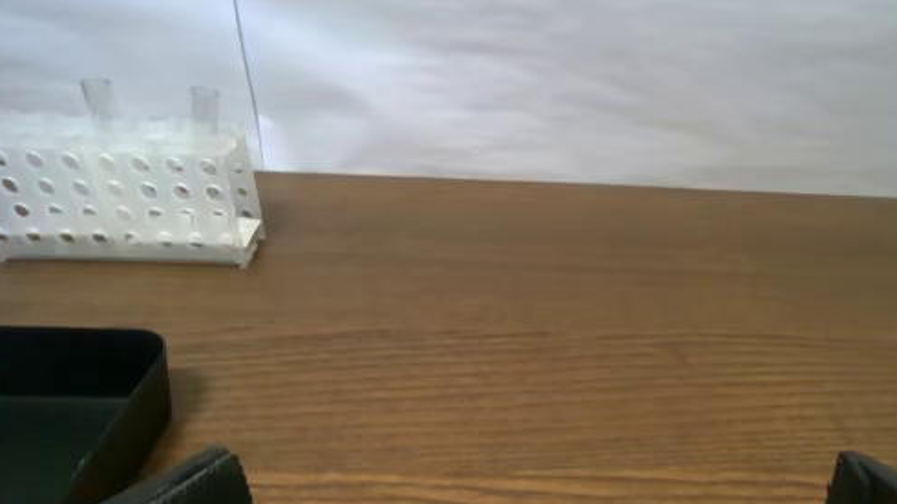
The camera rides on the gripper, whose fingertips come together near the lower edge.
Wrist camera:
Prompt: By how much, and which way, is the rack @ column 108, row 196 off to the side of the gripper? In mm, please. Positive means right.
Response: -316

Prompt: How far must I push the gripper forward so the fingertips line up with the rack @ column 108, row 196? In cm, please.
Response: 29.5

